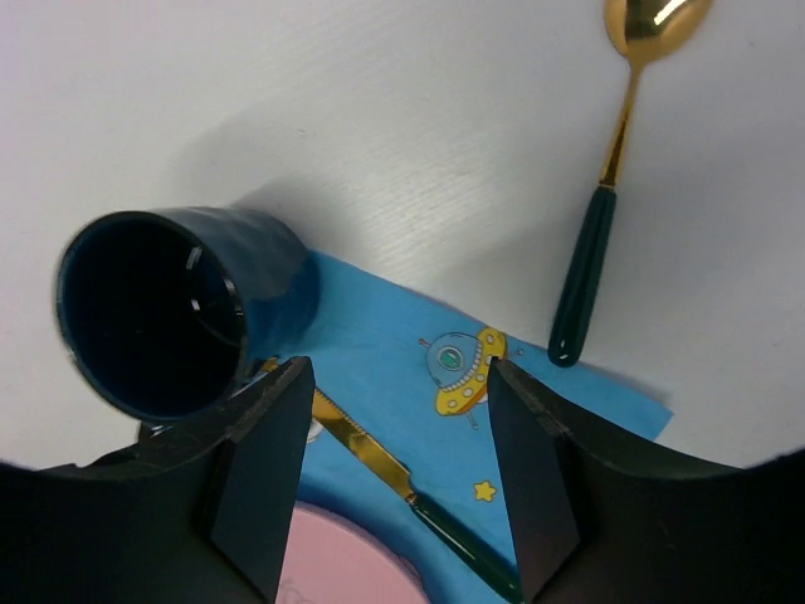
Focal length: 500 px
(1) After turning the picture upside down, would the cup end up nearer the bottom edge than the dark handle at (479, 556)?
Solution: yes
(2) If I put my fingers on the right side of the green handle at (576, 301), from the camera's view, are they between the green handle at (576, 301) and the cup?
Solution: no
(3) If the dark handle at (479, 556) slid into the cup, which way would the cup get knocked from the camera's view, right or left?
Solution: left
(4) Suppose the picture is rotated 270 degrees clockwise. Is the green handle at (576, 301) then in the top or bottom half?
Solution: top
